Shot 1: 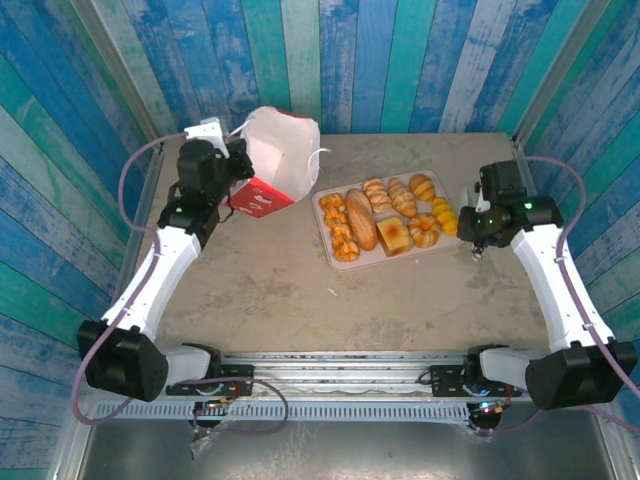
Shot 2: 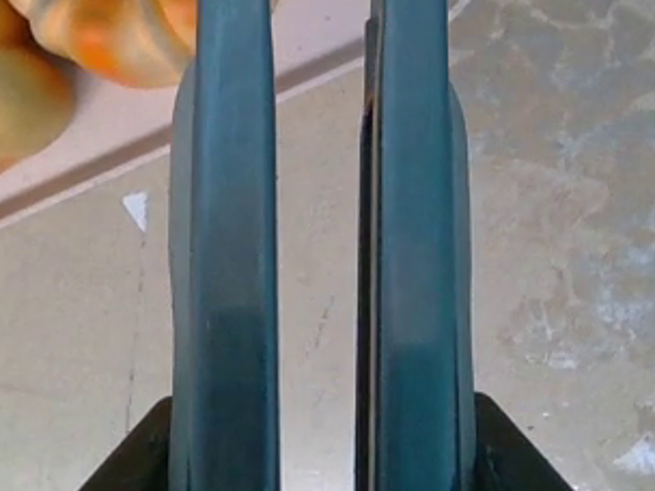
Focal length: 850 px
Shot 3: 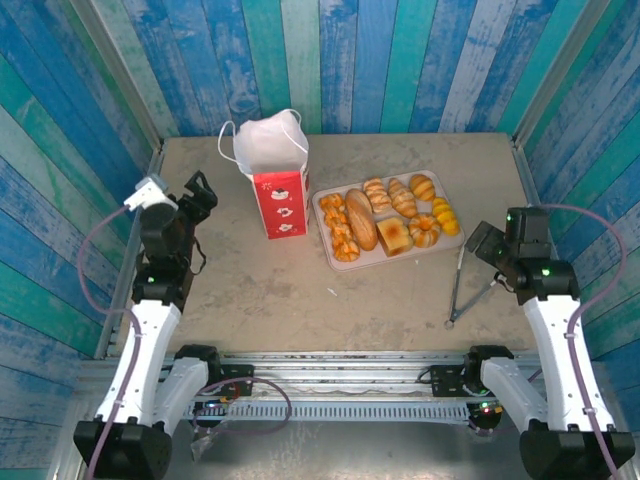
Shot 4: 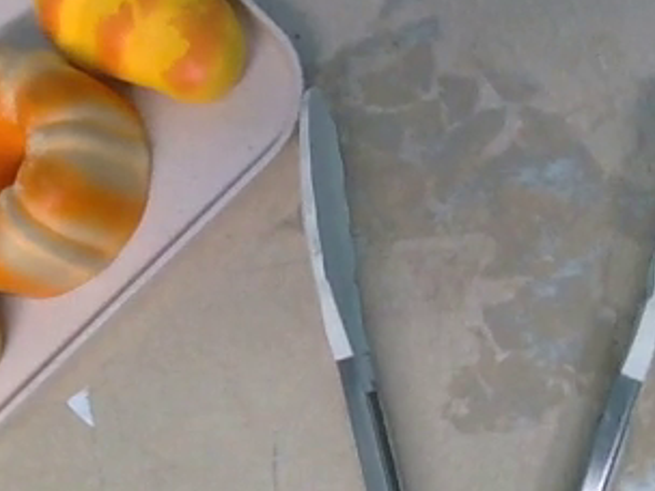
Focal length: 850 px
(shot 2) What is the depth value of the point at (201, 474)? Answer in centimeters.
7.6 cm
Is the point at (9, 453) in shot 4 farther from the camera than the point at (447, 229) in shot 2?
yes
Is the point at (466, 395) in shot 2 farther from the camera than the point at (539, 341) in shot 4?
no
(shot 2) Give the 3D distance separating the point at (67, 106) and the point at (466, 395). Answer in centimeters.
22.6 cm
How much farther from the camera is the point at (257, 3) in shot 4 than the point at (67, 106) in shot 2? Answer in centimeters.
4.5 cm
